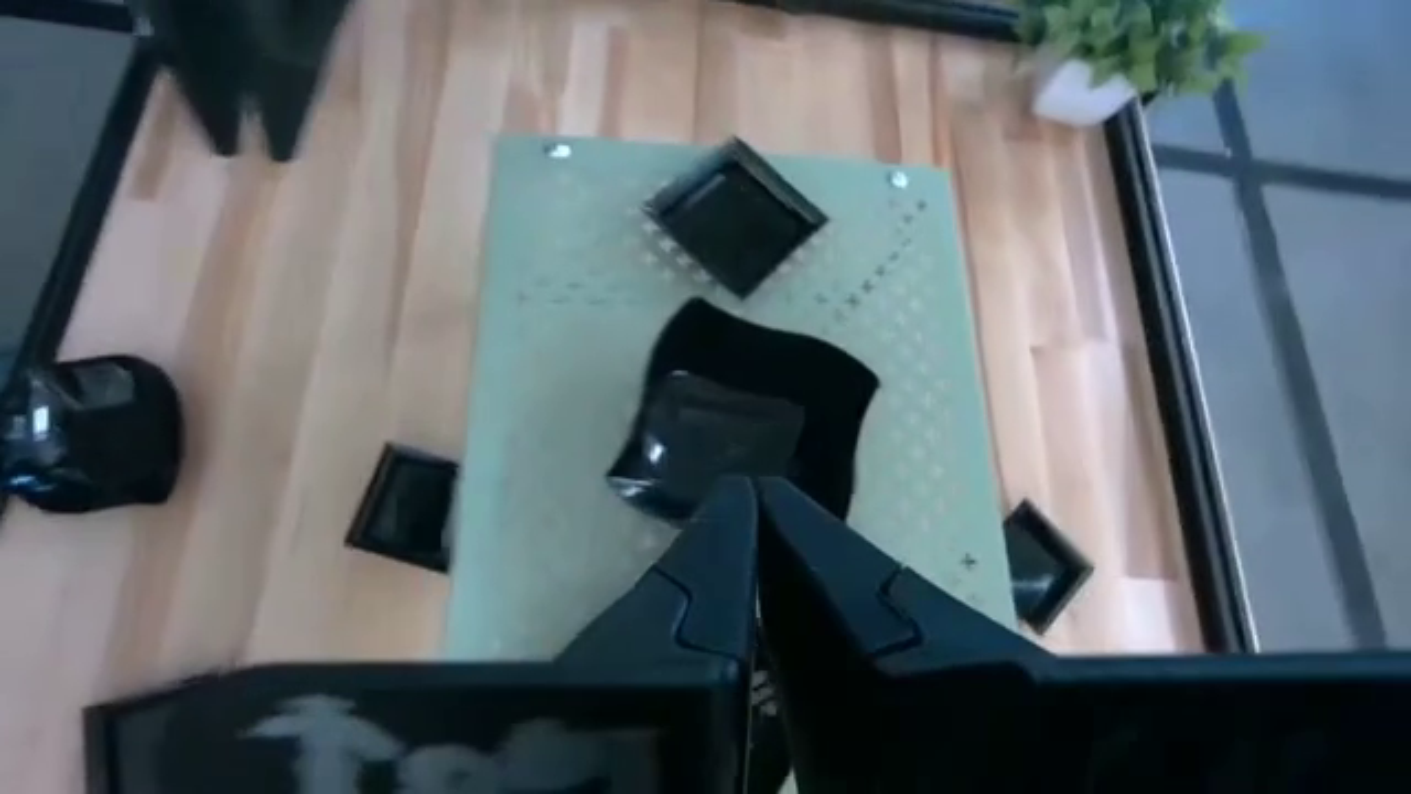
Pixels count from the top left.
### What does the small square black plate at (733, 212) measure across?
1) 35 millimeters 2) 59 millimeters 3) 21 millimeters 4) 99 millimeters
2

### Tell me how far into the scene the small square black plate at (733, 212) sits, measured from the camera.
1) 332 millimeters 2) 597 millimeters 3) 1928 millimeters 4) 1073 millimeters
1

